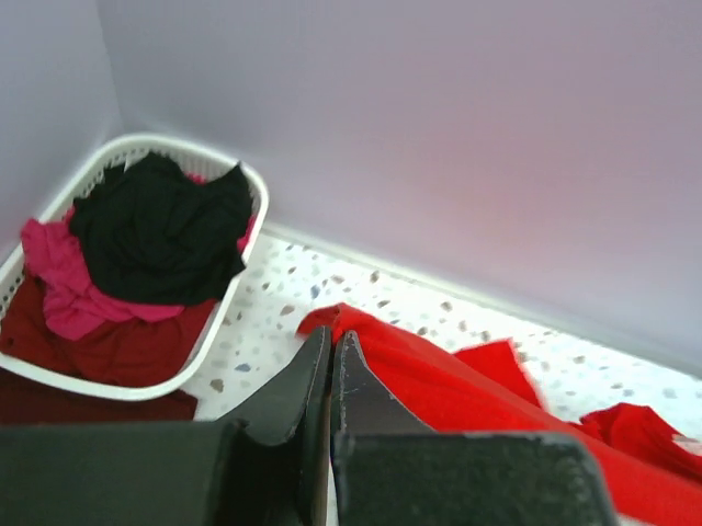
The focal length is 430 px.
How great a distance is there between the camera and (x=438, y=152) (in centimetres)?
52.7

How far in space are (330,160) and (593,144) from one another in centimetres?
31.7

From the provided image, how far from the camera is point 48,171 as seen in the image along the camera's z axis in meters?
0.49

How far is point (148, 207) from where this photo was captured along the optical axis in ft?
1.68

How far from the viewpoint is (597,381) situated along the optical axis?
70.8 cm

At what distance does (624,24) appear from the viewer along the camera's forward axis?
373mm

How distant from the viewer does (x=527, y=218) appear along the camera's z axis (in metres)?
0.58

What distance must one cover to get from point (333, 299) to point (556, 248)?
33.6 cm

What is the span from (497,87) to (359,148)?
0.597 feet

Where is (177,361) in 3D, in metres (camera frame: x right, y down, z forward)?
(-0.209, 0.109, 0.491)

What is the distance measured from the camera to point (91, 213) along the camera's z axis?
1.660 feet

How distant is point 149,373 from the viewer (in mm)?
491

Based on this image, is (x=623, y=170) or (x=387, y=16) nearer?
(x=387, y=16)

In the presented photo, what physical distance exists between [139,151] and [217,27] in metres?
0.23

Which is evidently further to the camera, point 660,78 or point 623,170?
point 623,170

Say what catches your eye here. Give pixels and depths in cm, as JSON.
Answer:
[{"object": "magenta-pink t-shirt", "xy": [60, 279], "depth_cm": 47.1}, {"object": "black t-shirt", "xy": [166, 235], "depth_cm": 51.2}, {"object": "white basket", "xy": [250, 197], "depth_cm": 61.2}]

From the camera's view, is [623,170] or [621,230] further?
[621,230]

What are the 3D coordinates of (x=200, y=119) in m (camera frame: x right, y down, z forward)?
(-0.211, -0.196, 0.568)
